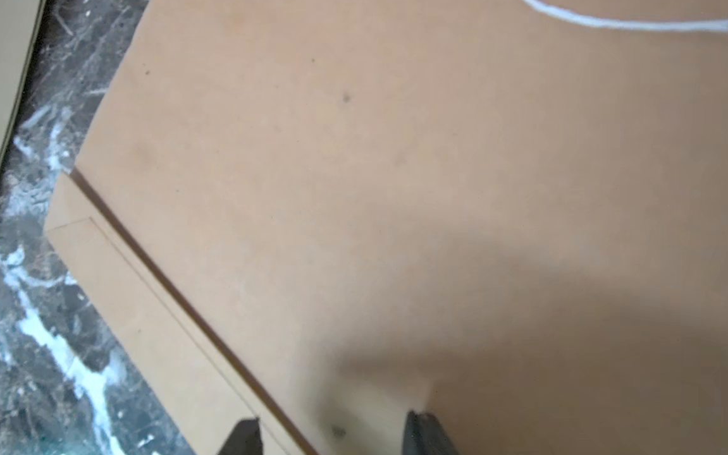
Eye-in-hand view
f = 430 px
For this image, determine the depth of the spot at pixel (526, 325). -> ~96 millimeters
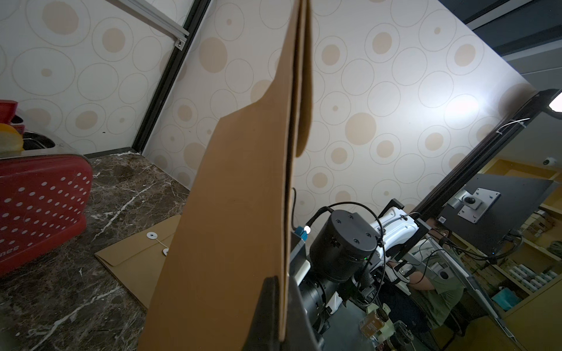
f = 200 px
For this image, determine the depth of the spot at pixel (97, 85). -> ~528 millimeters
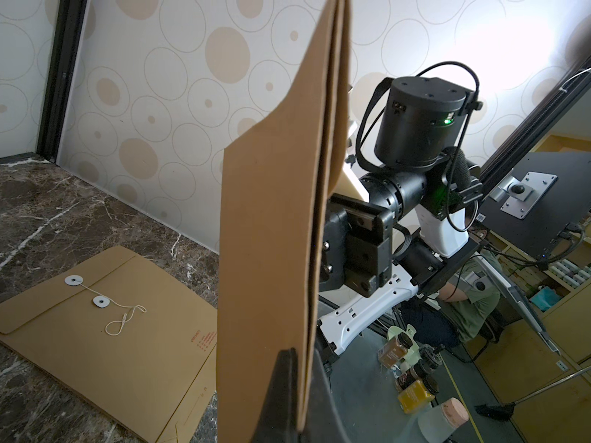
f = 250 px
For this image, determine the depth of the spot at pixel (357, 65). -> ~578 millimeters
